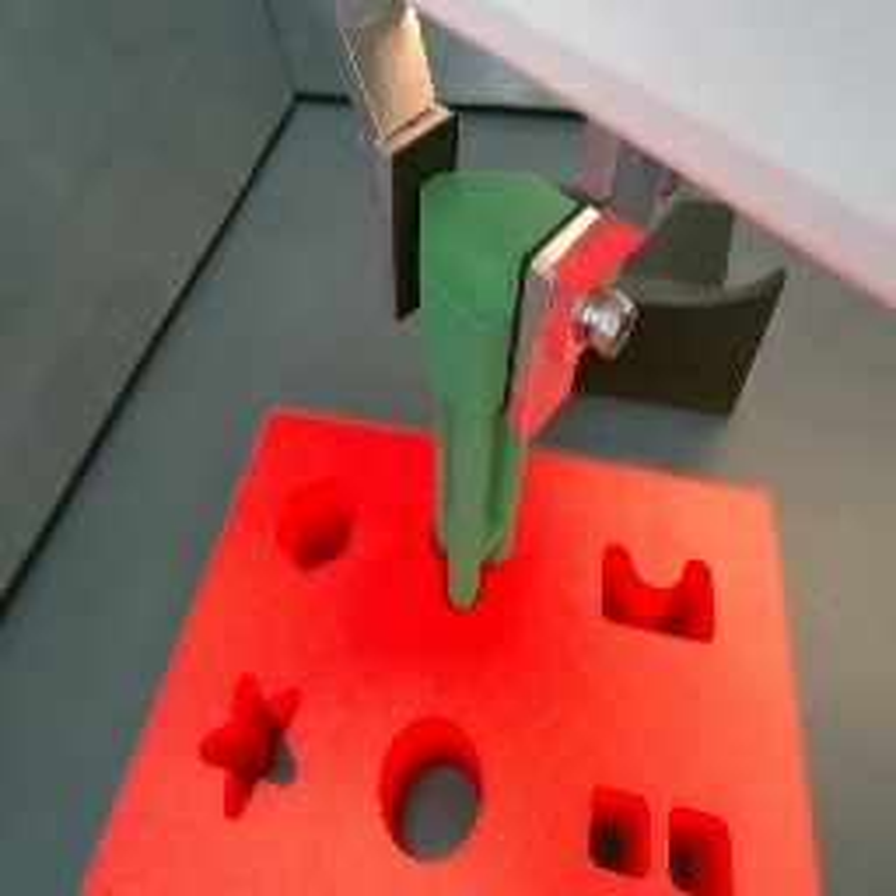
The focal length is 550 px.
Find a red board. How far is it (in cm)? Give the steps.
Pixel: (589, 691)
Opposite edges: (176, 654), (789, 654)
Apparent size = 789 - 176 = 613 px
Real size ≈ 22.9 cm
Distance = focal length · real size / apparent size = 550 · 22.9 / 613 = 20.5 cm
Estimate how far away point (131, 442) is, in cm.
33.6
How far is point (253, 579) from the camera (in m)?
0.224
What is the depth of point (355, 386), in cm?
34.2
